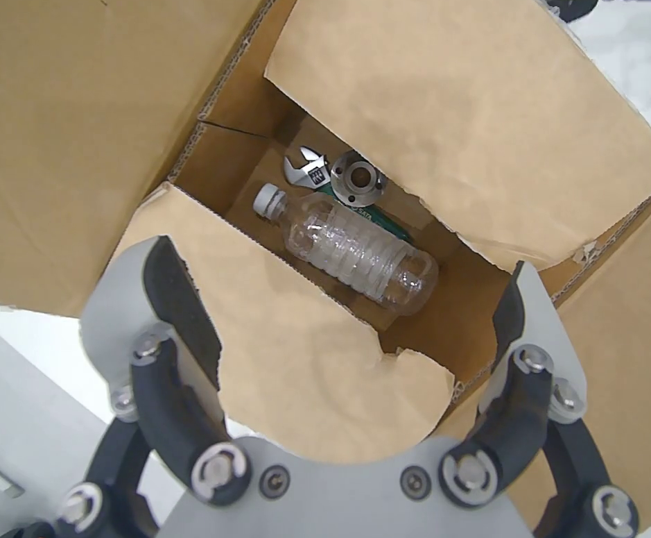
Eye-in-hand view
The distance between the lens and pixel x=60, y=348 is 436 mm.
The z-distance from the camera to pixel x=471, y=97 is 163 mm.
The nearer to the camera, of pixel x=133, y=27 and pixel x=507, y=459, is pixel x=507, y=459.
